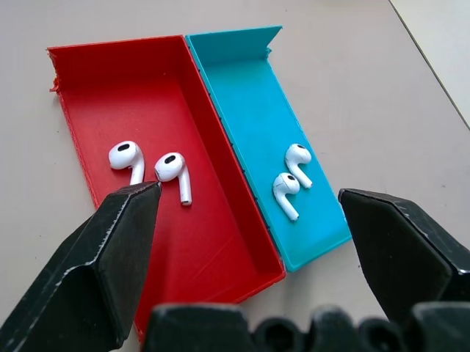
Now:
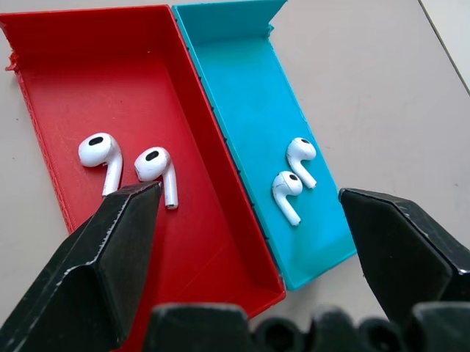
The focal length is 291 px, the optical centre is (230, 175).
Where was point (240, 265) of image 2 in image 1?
[246, 254]
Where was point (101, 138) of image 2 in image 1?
[128, 145]
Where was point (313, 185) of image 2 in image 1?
[309, 185]
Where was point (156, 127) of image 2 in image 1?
[172, 136]
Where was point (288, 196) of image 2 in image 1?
[287, 194]
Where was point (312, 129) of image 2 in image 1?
[307, 137]
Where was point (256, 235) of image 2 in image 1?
[259, 224]
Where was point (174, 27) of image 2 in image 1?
[187, 53]
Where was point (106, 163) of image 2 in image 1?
[131, 166]
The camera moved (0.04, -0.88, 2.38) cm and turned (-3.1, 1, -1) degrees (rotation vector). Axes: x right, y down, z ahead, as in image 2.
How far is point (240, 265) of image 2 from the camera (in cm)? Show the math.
Match in image 1: (246, 254)
Lens distortion: small
Without the rotation = (246, 254) rotated by (3.1, -1, 1) degrees = (240, 237)
Shift in y = 237 - 265 = -28 px
Pixels from centre = 237 - 175 = 62 px
Depth = (focal length * move down - pixels from centre * move ahead) / shift = (291 * (-0.88) - 62 * 2.38) / (-28) = (-256.08 - 147.56) / (-28) = -403.64 / (-28) = 14.4 cm
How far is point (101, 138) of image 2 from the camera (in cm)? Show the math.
Match in image 1: (128, 145)
Lens distortion: small
Without the rotation = (128, 145) rotated by (3.1, -1, 1) degrees = (122, 127)
Shift in x = 122 - 101 = 21 px
Pixels from centre = 122 - 230 = -108 px
Depth = (focal length * move right - pixels from centre * move ahead) / shift = (291 * 0.04 - (-108) * 2.38) / 21 = (11.64 - (-257.04)) / 21 = 268.68 / 21 = 12.8 cm
